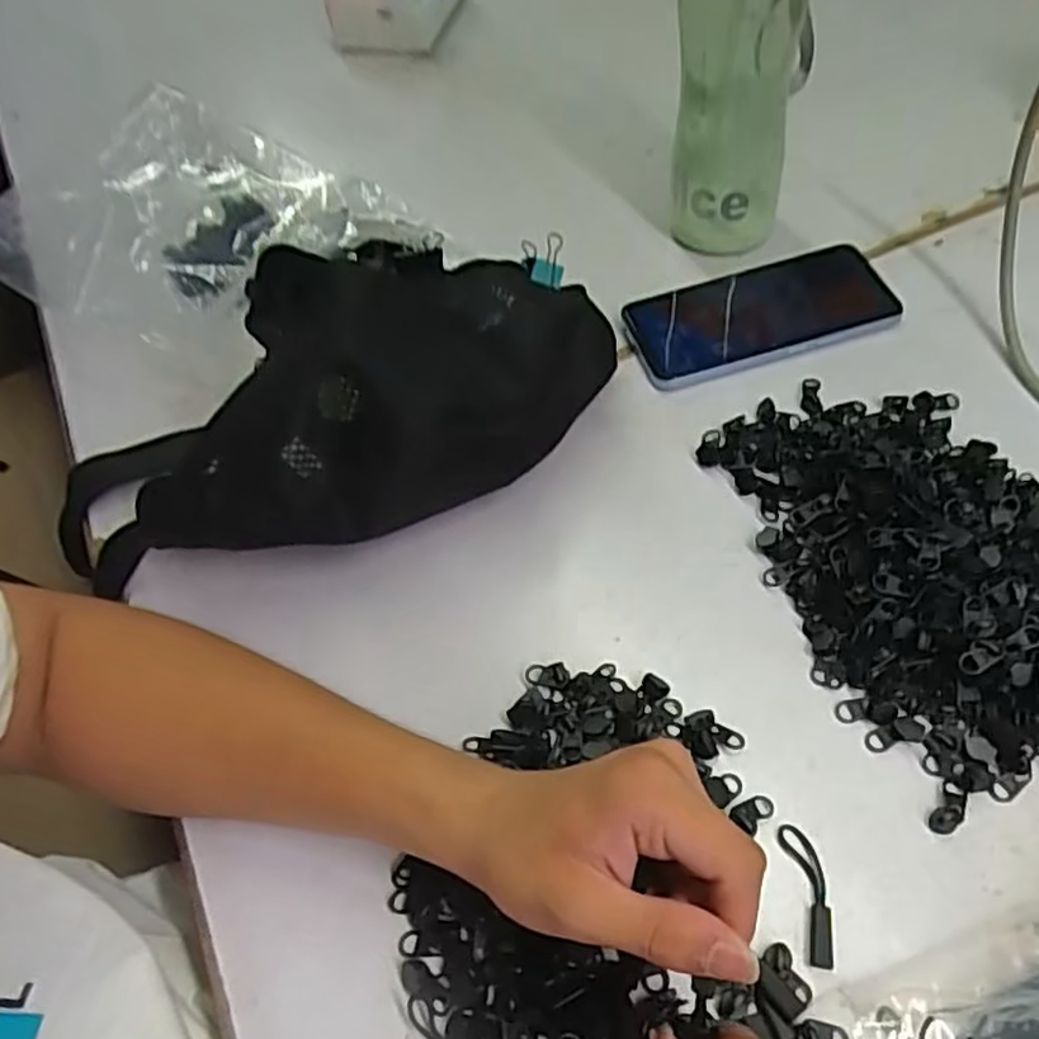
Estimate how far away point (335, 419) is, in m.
0.35
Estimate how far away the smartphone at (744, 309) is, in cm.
50.0
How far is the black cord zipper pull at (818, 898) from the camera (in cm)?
33.5
